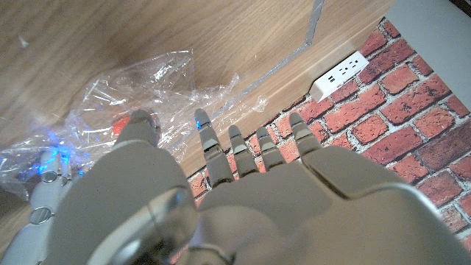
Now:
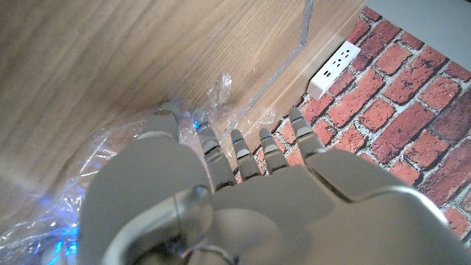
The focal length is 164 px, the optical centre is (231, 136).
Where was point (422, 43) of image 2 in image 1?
[431, 70]
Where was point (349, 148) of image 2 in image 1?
hidden
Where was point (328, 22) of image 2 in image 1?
[338, 28]
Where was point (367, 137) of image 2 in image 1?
[355, 148]
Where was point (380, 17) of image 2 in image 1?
[399, 35]
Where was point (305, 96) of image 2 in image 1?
[307, 96]
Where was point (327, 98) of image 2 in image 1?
[327, 102]
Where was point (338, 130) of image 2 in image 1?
[330, 135]
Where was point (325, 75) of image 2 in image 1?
[329, 80]
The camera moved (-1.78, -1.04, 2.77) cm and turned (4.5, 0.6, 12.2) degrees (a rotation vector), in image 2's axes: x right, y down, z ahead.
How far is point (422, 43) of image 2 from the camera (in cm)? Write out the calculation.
Match in image 1: (431, 70)
Lens distortion: small, but non-square pixels can throw off triangulation
Depth ≈ 46.4 cm
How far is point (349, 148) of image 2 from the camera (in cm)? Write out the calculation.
Match in image 1: hidden, so can't triangulate
Depth ≈ 46.6 cm
